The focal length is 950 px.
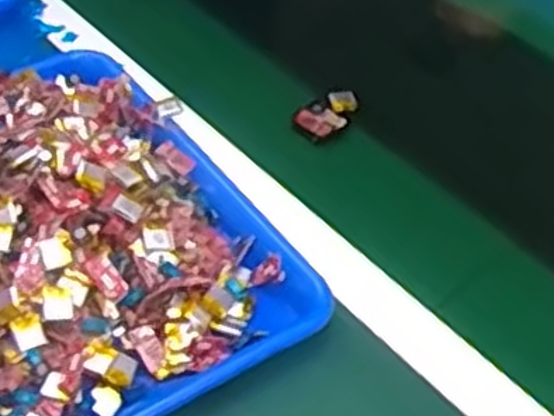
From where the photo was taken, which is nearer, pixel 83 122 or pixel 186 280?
pixel 186 280

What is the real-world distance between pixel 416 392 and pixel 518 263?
138 mm

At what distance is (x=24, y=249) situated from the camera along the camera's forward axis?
0.585 m

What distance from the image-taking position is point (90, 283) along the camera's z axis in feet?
1.918

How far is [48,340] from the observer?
57.0cm

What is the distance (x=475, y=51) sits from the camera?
1.535 metres

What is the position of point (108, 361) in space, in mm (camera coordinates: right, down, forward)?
(-99, 91, 561)

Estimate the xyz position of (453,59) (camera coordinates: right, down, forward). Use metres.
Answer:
(0.284, -0.239, 1.555)

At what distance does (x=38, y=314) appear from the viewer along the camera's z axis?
1.860 feet

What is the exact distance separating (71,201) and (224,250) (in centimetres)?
10.8

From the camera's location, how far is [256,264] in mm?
623

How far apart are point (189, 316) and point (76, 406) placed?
89 mm

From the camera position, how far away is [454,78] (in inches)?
61.61

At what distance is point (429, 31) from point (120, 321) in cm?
107.9

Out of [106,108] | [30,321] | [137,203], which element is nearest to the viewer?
[30,321]

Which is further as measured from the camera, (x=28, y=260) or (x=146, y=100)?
(x=146, y=100)

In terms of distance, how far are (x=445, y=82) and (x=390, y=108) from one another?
0.393 feet

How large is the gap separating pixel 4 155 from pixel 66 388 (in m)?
0.175

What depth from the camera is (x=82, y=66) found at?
28.93 inches

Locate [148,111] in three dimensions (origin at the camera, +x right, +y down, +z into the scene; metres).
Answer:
(-0.094, -0.071, 0.695)

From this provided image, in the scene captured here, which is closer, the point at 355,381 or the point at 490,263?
the point at 355,381

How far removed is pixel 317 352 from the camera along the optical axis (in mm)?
587

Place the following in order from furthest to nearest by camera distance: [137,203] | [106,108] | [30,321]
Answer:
[106,108]
[137,203]
[30,321]
